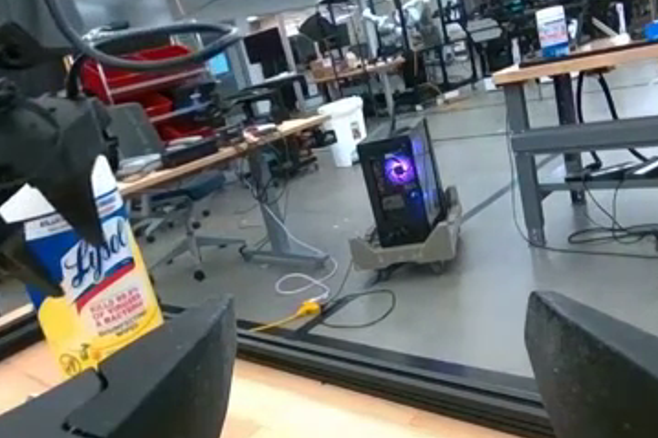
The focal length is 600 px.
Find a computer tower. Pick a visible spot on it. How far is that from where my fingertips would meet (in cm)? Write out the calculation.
Where the fingertips would meet: pixel (380, 316), depth ≈ 10.9 cm
Computer tower: pixel (398, 162), depth ≈ 250.9 cm
Forward = object depth - fingertip depth = 250.9 - 10.9 = 240.0 cm
Right of the fingertips ≈ 30.8 cm
Down from the fingertips ≈ -23.9 cm
Straight-line distance = sqrt(forward^2 + right^2 + down^2) = sqrt(240.0^2 + 30.8^2 + (-23.9)^2) = 243.1 cm
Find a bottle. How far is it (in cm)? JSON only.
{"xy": [105, 310], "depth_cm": 52.6}
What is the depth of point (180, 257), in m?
3.695
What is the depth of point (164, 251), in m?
3.878
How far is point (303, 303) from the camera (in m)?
2.661
